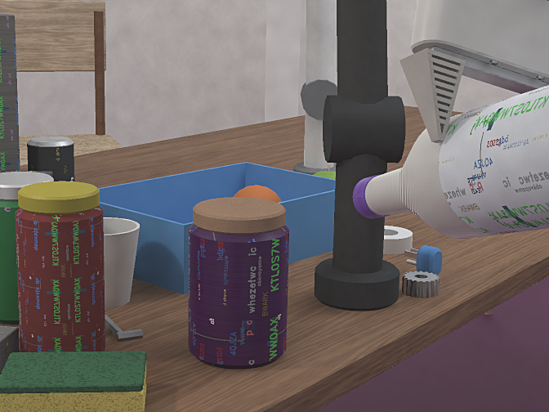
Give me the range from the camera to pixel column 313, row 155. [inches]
63.1
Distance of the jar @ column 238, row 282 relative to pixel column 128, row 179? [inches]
32.3
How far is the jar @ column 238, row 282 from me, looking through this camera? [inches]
34.5
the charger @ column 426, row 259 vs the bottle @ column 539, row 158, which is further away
charger
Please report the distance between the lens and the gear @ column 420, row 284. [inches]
43.4
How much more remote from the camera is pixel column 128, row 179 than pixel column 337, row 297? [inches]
23.9
